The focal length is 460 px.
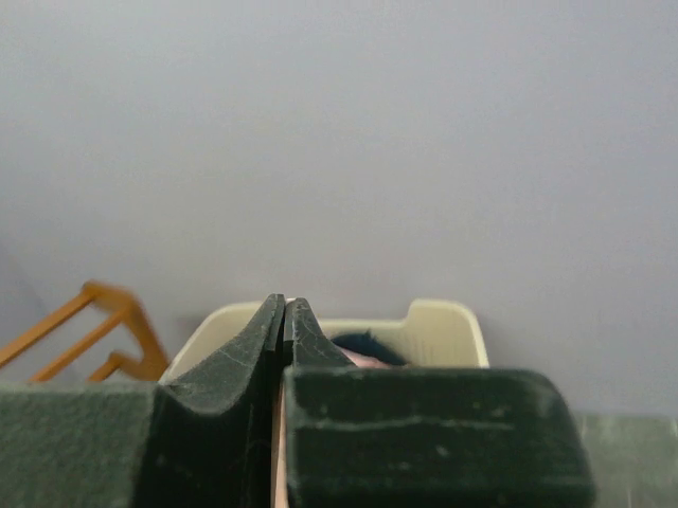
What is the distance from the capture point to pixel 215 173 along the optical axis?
575mm

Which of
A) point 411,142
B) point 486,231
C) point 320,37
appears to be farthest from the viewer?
point 486,231

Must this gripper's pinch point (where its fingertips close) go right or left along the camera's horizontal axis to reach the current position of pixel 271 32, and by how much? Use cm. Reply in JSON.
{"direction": "left", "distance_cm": 5.3}

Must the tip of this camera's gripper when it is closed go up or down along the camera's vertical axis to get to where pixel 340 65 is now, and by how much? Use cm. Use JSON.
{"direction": "up", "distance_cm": 21.3}

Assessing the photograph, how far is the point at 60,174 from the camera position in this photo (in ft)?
2.060

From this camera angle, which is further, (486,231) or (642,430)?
(642,430)

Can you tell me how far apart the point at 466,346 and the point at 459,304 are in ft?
0.243

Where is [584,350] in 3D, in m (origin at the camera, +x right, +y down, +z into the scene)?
(0.307, 0.122, 0.599)

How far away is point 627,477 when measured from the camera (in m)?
0.560

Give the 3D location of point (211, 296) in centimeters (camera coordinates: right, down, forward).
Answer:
(-19.6, 6.5, 69.1)

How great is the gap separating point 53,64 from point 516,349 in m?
0.692

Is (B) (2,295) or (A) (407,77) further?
(B) (2,295)

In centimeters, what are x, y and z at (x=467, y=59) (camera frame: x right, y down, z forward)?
(12.3, -18.7, 44.9)

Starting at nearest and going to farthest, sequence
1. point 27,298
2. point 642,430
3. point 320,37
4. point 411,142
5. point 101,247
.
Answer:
point 320,37
point 411,142
point 642,430
point 101,247
point 27,298

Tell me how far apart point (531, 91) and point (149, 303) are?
2.012 ft

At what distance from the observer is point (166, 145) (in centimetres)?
56.8

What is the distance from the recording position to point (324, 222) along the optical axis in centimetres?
58.0

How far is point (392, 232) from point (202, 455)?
52.8 centimetres

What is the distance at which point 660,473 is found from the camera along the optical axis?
0.557 meters

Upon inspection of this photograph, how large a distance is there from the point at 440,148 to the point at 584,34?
159 millimetres

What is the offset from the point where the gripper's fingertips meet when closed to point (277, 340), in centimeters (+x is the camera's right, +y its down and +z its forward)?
(0.3, 0.1, -4.6)

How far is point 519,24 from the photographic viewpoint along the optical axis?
1.394ft

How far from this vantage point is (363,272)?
607mm

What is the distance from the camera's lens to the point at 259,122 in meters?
0.526

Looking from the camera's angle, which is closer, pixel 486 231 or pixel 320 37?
pixel 320 37

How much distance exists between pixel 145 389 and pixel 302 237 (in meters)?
0.568

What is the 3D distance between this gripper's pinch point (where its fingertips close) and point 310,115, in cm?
40.1
